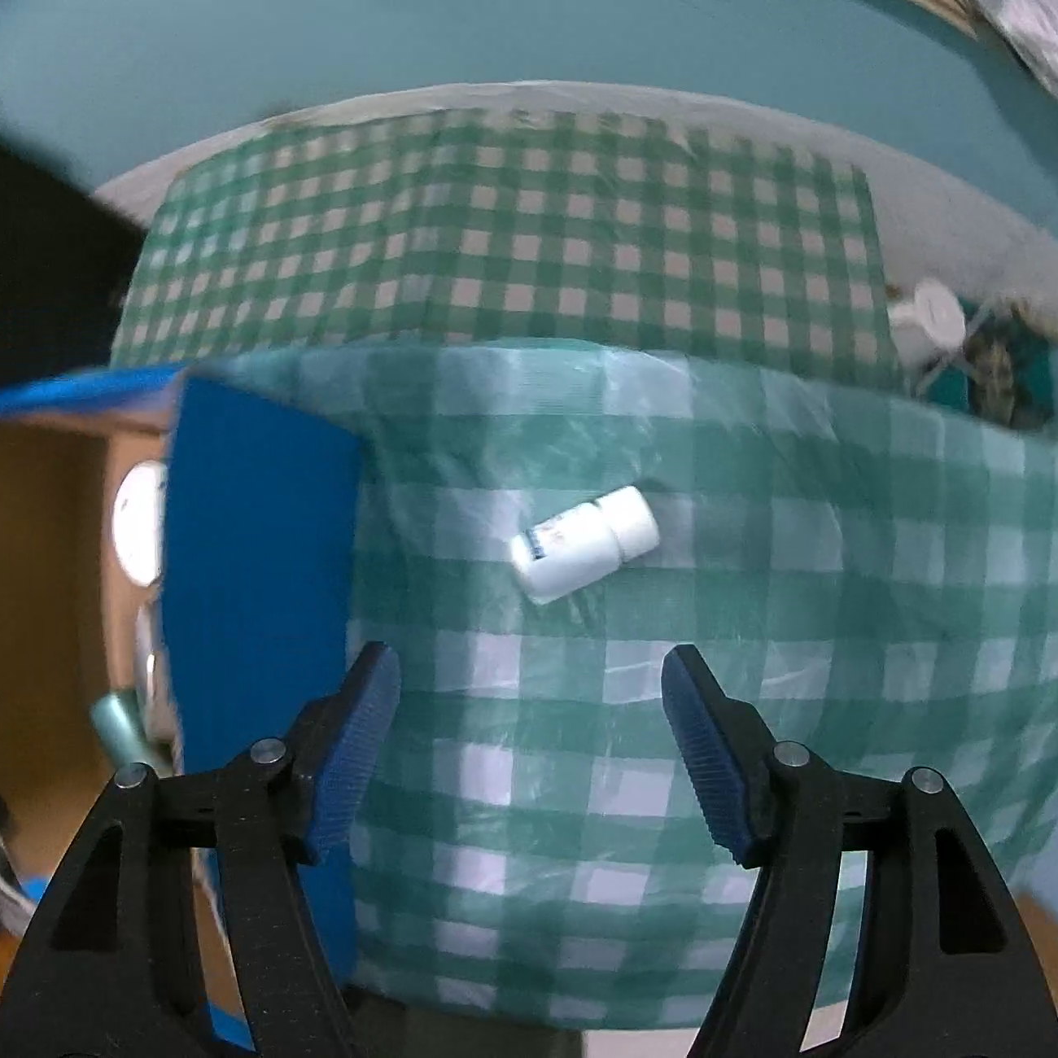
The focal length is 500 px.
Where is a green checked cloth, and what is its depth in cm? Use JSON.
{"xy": [905, 578], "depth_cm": 17.9}
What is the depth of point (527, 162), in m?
0.512
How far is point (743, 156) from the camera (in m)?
0.480
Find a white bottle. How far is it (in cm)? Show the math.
Pixel: (579, 545)
Endpoints: (518, 576), (649, 511)
Span in the image = √((649 − 518)² + (576 − 511)²) = 146 px
True span ≈ 5.0 cm
Depth = focal length × true span ÷ span in the image = 500 × 5.0 ÷ 146 = 17.1 cm
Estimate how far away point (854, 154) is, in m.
0.437
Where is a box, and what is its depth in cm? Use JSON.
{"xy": [267, 465], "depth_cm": 13.6}
